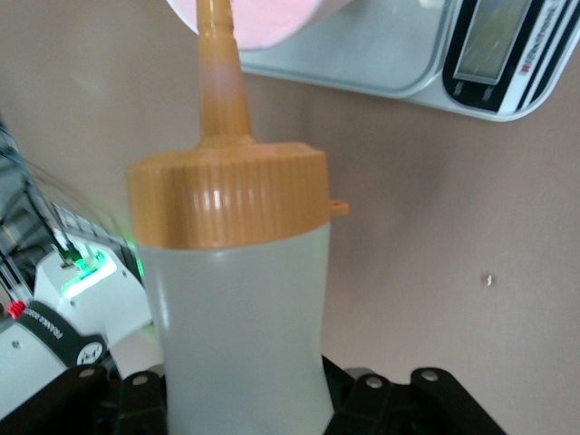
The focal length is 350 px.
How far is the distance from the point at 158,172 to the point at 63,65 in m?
0.402

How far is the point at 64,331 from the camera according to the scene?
0.474 metres

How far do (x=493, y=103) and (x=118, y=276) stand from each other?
53.3cm

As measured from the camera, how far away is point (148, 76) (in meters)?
0.325

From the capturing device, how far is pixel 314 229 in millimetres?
91

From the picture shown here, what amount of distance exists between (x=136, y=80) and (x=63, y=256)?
1.281 ft

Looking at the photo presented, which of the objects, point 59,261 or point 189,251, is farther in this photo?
point 59,261

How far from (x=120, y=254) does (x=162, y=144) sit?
0.880ft

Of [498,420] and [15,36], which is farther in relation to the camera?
[15,36]

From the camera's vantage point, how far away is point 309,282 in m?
0.112

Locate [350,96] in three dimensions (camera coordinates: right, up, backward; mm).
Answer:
(40, 84, -240)

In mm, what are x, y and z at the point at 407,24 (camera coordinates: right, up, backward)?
(56, 95, -170)

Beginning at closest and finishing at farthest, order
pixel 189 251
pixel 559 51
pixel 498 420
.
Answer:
pixel 189 251, pixel 559 51, pixel 498 420

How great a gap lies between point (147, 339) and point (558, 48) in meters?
0.742

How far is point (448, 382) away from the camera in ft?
0.333

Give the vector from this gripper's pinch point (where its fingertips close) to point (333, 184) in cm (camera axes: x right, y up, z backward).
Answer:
(4.4, 8.8, -12.0)

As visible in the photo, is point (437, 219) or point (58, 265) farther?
point (58, 265)

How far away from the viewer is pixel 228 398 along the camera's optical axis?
3.82 inches

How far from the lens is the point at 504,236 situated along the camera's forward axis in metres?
0.236

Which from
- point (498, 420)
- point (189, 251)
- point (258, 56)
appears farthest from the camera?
point (498, 420)

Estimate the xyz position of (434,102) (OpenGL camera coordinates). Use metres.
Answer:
(0.080, 0.065, -0.196)

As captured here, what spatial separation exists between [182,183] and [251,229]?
1.9cm

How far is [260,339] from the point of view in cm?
9.5

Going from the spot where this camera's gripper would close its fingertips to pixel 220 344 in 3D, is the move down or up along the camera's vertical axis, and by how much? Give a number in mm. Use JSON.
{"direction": "up", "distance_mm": 26}

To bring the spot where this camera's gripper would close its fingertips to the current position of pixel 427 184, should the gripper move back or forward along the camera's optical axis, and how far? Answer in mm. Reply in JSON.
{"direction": "forward", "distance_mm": 81}

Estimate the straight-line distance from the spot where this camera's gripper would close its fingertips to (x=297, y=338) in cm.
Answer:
6.7

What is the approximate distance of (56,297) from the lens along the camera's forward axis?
49.5 cm
